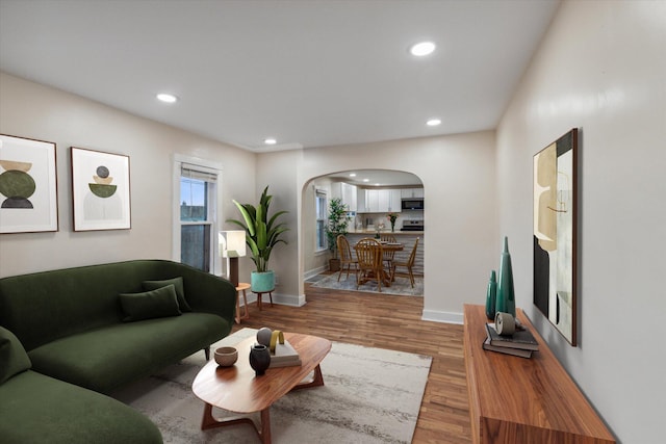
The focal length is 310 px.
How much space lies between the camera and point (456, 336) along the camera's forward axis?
11.7ft

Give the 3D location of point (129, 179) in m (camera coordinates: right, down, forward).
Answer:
(-2.05, -0.43, 3.18)

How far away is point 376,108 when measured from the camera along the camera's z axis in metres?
3.07

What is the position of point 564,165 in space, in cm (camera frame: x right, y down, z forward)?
(101, -24, 137)

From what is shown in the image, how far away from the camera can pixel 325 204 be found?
7.85 meters

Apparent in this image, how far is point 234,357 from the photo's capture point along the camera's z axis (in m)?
2.04

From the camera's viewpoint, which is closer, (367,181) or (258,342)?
(258,342)

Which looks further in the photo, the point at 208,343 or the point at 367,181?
the point at 367,181

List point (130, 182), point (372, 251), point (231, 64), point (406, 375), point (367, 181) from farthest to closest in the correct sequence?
point (367, 181) > point (372, 251) > point (130, 182) > point (406, 375) > point (231, 64)

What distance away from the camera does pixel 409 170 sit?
424 cm

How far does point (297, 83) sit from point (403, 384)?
256cm

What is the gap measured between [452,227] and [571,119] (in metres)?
2.78

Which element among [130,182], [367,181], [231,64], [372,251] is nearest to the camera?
[231,64]

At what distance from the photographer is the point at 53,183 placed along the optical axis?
255 centimetres

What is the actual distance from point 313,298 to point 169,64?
13.2 feet

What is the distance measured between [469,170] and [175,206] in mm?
3592

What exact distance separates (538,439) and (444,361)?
2.08 metres

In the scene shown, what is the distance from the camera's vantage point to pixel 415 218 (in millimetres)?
9883

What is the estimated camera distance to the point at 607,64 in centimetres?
105

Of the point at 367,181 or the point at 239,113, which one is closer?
the point at 239,113

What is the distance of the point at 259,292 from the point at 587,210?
4.11 meters

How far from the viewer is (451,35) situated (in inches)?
71.9

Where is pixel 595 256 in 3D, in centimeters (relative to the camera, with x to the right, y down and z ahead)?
(94, 12, 112)
